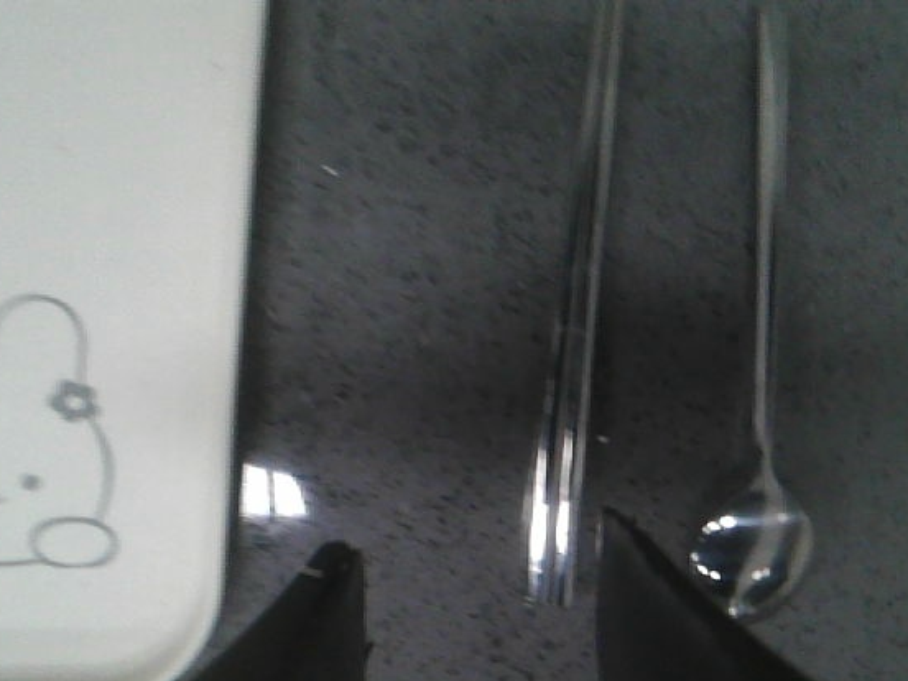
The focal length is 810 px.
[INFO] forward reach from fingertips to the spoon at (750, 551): 4.4 inches
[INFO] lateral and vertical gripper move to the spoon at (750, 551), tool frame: right 3.1 inches and down 2.5 inches
